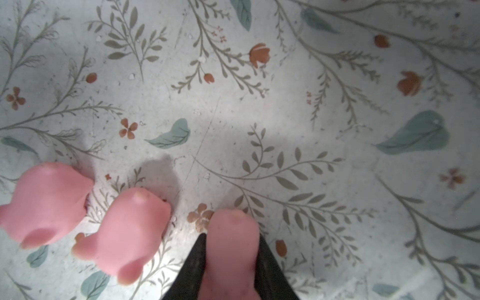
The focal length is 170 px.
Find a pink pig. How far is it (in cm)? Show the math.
Pixel: (124, 245)
Opposite edges: (104, 217), (155, 252)
Size in pixels = √((155 − 104)² + (252 − 217)²) = 62 px
Actual size ≈ 3.0 cm
Distance = focal length × actual size / size in pixels = 170 × 3.0 / 62 = 8.2 cm
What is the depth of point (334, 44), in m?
0.09
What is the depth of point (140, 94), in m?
0.10
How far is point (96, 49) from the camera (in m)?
0.10
